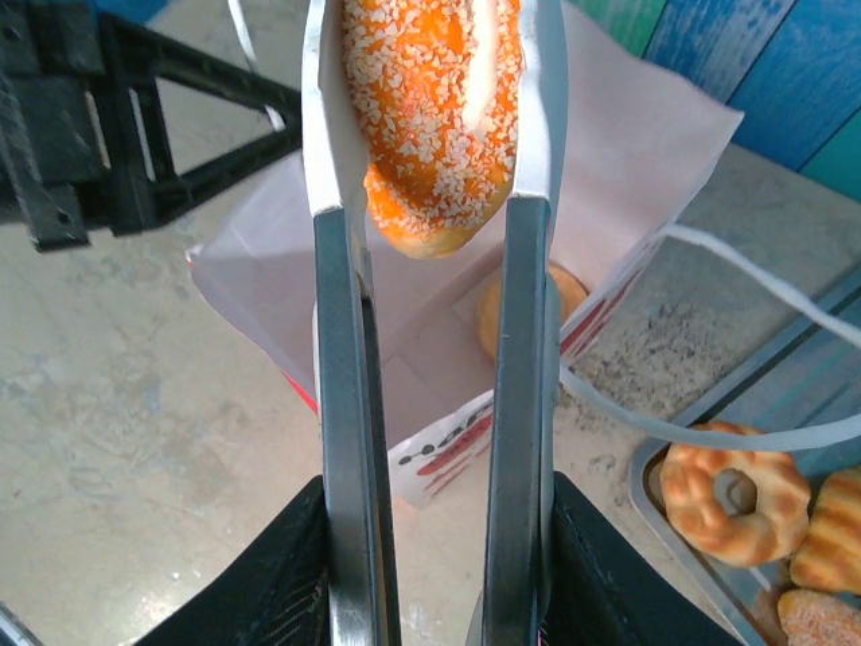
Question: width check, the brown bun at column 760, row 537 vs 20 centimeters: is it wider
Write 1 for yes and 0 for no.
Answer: 0

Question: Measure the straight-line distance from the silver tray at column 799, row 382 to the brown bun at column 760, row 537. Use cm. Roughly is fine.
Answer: 14 centimeters

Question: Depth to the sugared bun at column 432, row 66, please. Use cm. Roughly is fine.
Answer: 13 centimeters

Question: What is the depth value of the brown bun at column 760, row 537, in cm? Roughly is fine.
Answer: 37 centimeters

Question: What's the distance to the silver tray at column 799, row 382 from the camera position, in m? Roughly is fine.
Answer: 0.44 meters

